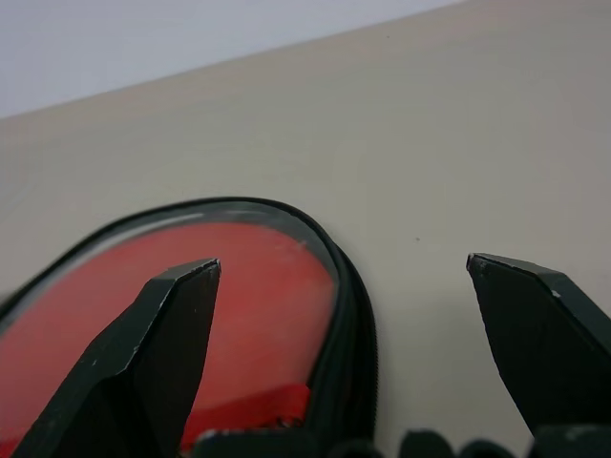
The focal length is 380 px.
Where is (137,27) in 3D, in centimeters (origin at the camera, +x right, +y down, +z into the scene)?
(-24.3, -30.1, 55.6)

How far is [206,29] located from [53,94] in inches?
11.32

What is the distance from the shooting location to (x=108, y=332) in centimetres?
6.4

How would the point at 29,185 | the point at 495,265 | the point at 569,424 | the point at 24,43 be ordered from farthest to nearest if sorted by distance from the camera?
1. the point at 24,43
2. the point at 29,185
3. the point at 495,265
4. the point at 569,424

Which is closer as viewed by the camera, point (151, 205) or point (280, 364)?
point (280, 364)

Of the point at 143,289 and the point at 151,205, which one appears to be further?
the point at 151,205

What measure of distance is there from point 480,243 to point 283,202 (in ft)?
0.379

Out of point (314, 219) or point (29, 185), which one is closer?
point (314, 219)

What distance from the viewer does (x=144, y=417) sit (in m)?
0.062

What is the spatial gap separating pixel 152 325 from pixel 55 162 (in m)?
0.432

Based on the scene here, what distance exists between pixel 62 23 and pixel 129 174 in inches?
15.40

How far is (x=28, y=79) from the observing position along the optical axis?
603 millimetres

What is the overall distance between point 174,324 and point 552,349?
0.233ft

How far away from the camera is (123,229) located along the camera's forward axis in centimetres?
25.5

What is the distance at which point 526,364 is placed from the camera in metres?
0.077

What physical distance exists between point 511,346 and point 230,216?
0.587 feet

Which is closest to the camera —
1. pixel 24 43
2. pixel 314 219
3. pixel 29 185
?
pixel 314 219

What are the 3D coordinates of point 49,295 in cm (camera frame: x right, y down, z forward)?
(-15.1, 4.0, 22.4)

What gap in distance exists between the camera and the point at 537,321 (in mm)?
74

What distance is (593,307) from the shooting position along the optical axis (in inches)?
2.61

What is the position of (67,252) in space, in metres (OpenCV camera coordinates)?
(-0.160, 0.016, 0.256)

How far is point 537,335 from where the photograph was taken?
0.074 meters

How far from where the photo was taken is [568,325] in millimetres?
65
